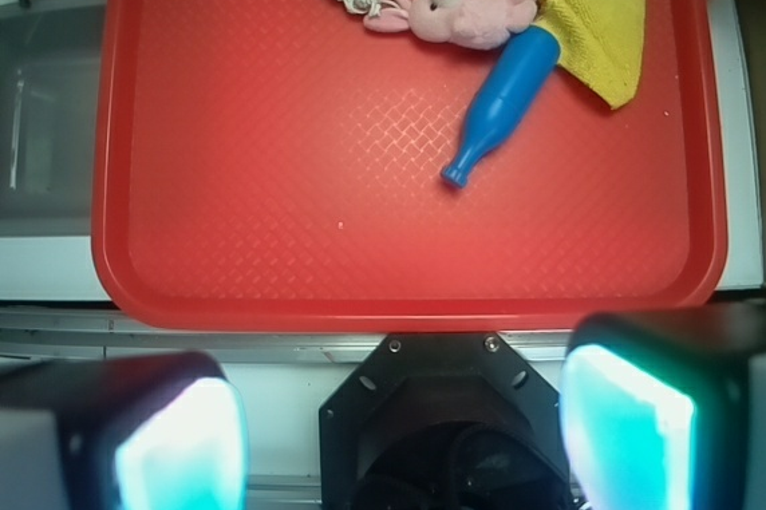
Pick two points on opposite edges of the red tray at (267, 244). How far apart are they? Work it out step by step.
Actual size ≈ 39.7 cm
Edge pixels: (98, 113), (717, 113)
Apparent size = 717 − 98 = 619 px
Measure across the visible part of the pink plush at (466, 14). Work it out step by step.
Actual size ≈ 9.7 cm
Edge pixels: (378, 16), (536, 13)
Apparent size = √((536 − 378)² + (16 − 13)²) = 158 px
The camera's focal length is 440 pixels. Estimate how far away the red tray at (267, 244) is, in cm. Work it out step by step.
Depth = focal length × actual size / apparent size = 440 × 39.7 / 619 = 28.2 cm
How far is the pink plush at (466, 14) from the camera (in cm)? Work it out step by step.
Depth = focal length × actual size / apparent size = 440 × 9.7 / 158 = 27.0 cm
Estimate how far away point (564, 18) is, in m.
0.268
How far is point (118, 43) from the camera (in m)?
0.270
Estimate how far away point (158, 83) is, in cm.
27.7
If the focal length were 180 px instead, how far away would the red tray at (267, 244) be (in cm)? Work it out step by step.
Depth = focal length × actual size / apparent size = 180 × 39.7 / 619 = 11.5 cm
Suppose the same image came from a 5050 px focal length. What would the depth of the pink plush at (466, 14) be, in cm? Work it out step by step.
Depth = focal length × actual size / apparent size = 5050 × 9.7 / 158 = 310.0 cm
